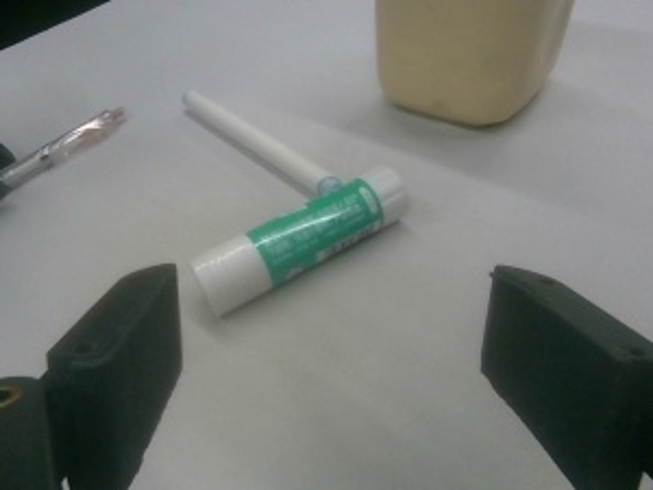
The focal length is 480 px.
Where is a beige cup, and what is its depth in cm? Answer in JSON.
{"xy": [466, 51], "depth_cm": 22.5}
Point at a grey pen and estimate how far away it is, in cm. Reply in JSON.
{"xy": [99, 127], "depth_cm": 31.4}
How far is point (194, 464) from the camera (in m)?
0.158
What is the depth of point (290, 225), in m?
0.192
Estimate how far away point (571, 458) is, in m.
0.075
